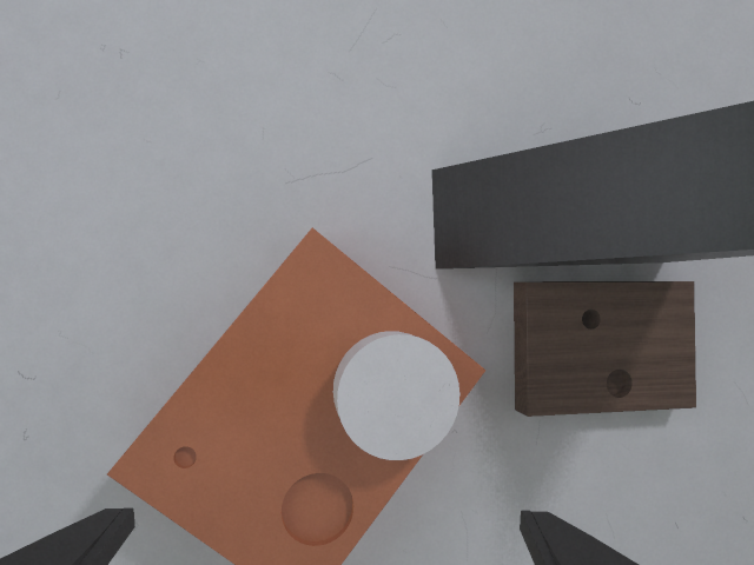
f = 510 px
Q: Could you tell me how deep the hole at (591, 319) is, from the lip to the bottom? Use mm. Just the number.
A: 14
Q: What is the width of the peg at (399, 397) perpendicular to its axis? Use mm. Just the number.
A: 52
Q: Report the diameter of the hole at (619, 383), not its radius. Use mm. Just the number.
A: 15
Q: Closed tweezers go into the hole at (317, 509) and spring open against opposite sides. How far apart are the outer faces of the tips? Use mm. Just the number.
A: 32
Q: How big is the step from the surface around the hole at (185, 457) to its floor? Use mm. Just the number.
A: 3
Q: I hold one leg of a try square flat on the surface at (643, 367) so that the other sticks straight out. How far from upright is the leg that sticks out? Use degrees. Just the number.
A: 0
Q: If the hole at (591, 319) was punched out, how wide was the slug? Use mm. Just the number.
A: 11
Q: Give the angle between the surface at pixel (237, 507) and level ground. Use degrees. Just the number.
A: 0
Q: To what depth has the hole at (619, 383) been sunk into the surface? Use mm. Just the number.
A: 7
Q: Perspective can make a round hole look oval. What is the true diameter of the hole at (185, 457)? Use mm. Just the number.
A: 9
